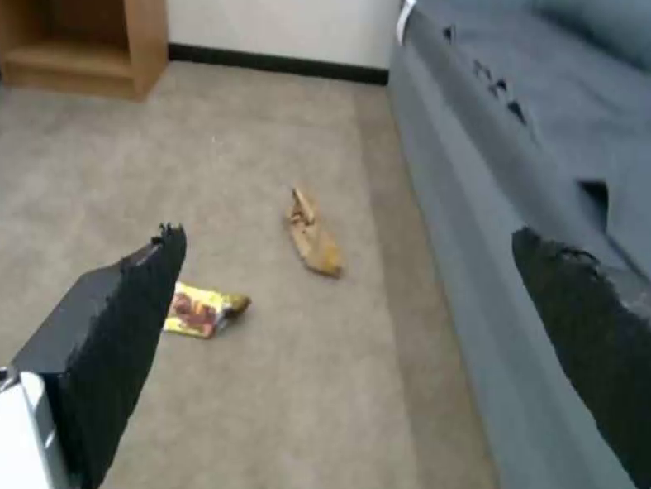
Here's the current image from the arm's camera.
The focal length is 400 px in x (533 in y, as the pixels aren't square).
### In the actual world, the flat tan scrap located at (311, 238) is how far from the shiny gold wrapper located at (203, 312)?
Looks like 23.7 cm.

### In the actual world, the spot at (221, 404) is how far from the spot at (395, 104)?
Looks like 95.2 cm.

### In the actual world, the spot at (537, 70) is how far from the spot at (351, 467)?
Looks like 59.5 cm.

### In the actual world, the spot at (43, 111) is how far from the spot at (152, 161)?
Looks like 38.9 cm.

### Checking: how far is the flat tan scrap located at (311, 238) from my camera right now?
It's 80.4 cm away.

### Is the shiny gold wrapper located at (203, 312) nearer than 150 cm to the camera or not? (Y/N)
Y

